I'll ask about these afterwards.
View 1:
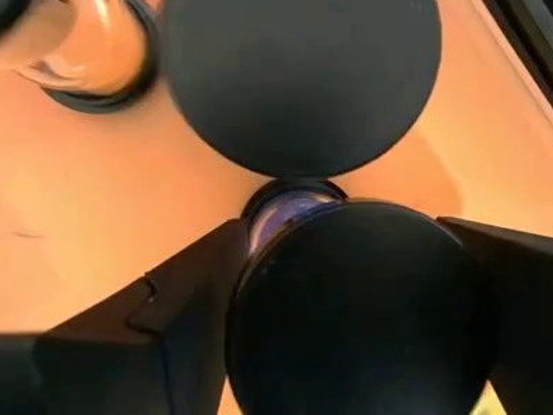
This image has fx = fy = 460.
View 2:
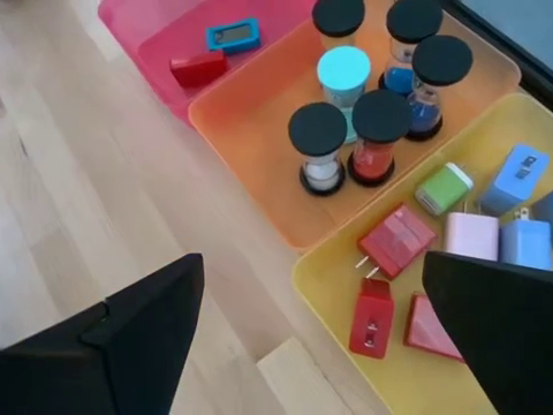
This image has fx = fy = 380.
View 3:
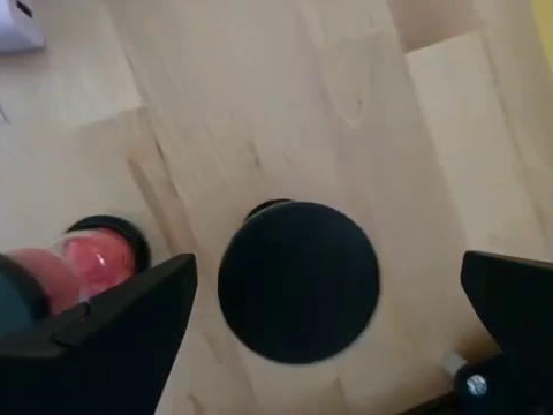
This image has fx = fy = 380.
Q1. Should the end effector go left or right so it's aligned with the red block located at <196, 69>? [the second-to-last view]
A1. Left

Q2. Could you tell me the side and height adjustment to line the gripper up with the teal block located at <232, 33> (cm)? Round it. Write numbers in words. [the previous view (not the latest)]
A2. Left: seven centimetres; up: nine centimetres

